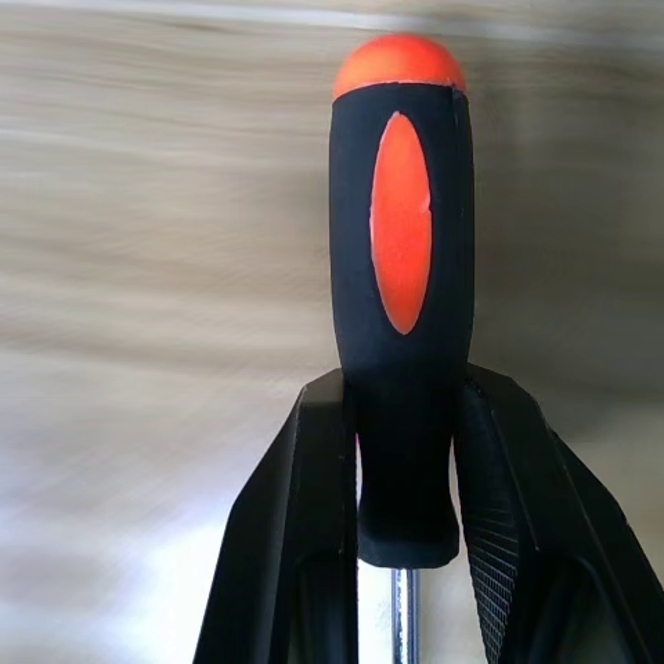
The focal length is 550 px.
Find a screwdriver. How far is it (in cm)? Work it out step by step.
Location: (401, 318)
Edges: (339, 349), (468, 349)
Apparent size = 468 - 339 = 129 px
Real size ≈ 2.1 cm
Depth = focal length * real size / apparent size = 550 * 2.1 / 129 = 9.0 cm
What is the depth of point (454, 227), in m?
0.083
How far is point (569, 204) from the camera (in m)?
0.113
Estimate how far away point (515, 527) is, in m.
0.062
